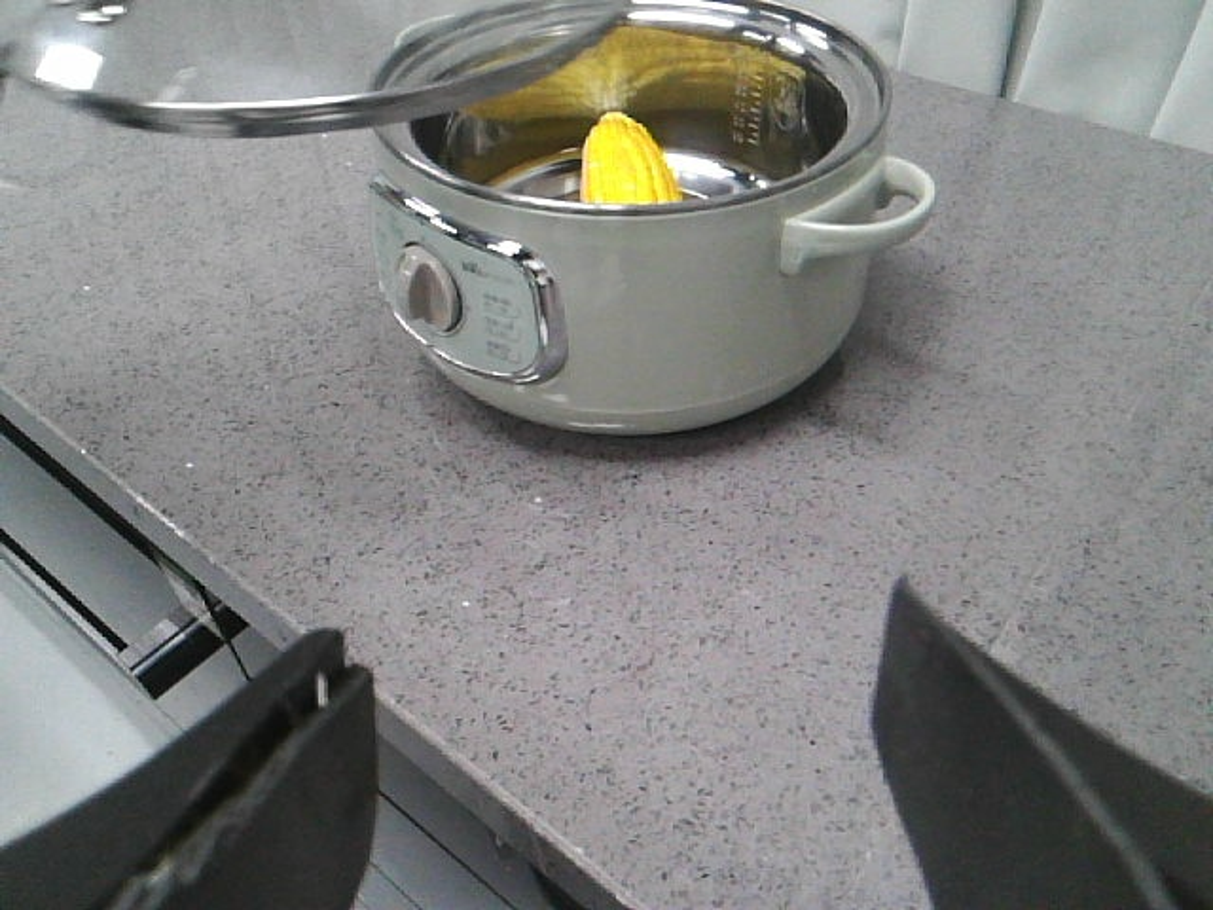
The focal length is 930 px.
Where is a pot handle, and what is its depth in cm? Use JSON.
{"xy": [810, 236], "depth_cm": 36.6}
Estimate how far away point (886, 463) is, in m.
0.439
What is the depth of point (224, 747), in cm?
8.5
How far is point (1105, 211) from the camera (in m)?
0.596
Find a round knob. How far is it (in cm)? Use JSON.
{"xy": [431, 292], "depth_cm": 39.6}
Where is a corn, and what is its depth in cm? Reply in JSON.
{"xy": [626, 169], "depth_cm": 46.0}
